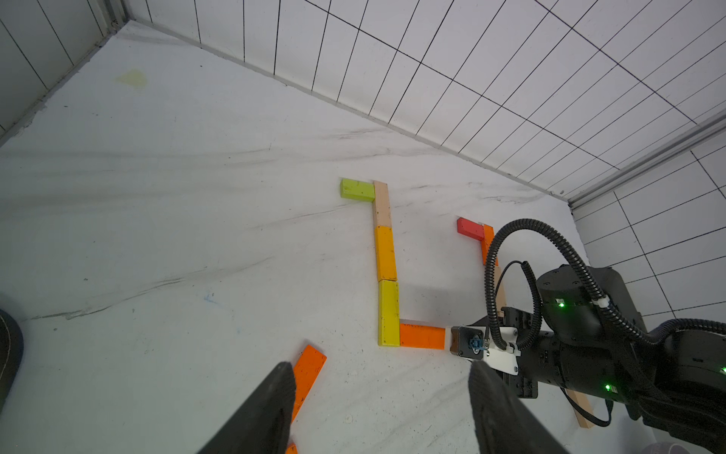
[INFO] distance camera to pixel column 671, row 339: 23 centimeters
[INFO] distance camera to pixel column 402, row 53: 48 centimeters
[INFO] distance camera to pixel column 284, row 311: 33 centimeters
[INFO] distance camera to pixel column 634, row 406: 24 centimeters
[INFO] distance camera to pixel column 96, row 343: 25 centimeters
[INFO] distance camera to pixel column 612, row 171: 71 centimeters
